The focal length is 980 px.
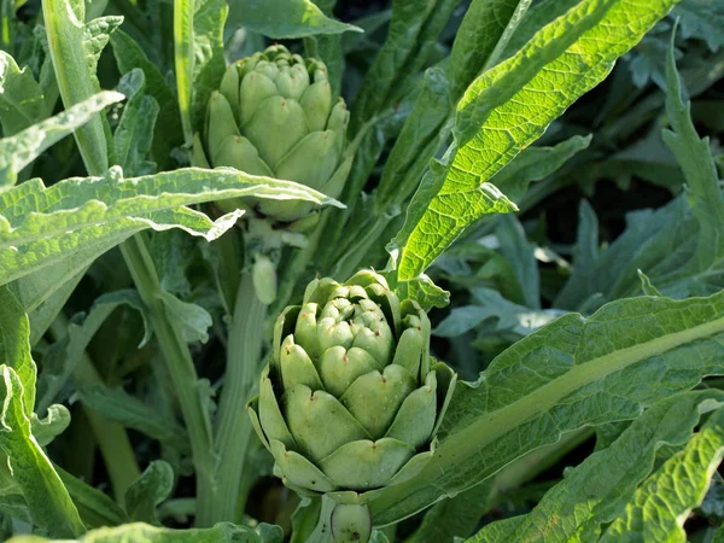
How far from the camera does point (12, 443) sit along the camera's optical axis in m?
0.62

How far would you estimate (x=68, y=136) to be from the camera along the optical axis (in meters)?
0.95

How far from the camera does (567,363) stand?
0.67 meters

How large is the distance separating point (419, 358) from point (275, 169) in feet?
0.73

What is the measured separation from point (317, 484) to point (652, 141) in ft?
3.14

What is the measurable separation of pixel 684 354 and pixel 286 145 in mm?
327

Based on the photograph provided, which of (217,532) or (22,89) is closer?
(217,532)

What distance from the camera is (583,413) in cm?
66

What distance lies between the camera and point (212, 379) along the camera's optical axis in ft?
3.99

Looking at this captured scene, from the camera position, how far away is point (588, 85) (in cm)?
63

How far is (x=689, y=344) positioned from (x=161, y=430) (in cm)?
47

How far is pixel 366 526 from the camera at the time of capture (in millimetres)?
651

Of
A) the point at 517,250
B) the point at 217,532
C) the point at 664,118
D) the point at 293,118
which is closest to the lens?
the point at 217,532

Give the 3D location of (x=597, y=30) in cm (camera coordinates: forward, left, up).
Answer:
(59, -14, 15)

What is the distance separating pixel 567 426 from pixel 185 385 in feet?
1.11

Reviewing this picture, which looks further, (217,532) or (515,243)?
(515,243)

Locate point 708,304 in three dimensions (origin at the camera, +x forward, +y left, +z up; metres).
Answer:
(0.62, -0.22, -0.02)

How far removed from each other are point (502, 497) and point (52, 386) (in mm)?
481

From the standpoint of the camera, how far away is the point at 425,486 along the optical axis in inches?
27.4

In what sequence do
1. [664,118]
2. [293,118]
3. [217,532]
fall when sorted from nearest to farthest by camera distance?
[217,532] < [293,118] < [664,118]

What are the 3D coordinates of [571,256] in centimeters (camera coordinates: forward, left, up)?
(150, -32, 2)

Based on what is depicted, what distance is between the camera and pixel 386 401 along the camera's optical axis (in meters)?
0.59

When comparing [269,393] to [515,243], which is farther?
[515,243]
